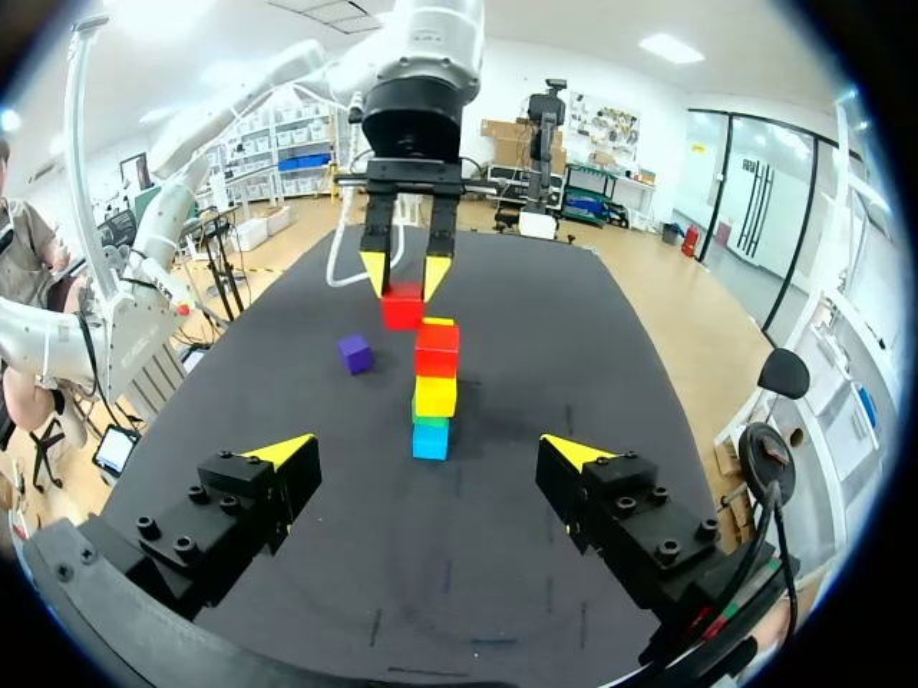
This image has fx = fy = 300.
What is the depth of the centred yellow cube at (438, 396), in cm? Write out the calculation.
True size: about 3.1 cm
Edge pixels: (414, 395), (454, 398)
Apparent size = sqrt((454 - 414)^2 + (398 - 395)^2) = 40 px
Distance from the camera = focal length * true size / apparent size = 300 * 3.1 / 40 = 23.2 cm
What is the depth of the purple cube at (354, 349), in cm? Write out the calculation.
True size: about 4.2 cm
Edge pixels: (349, 338), (363, 371)
Apparent size = sqrt((363 - 349)^2 + (371 - 338)^2) = 36 px
Distance from the camera = focal length * true size / apparent size = 300 * 4.2 / 36 = 35.0 cm
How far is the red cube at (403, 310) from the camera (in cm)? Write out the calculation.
True size: about 3.6 cm
Edge pixels: (403, 284), (403, 328)
Apparent size = 328 - 284 = 44 px
Distance from the camera = focal length * true size / apparent size = 300 * 3.6 / 44 = 24.5 cm
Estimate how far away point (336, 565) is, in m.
0.178
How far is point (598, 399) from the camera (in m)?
0.323
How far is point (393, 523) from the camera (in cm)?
21.3
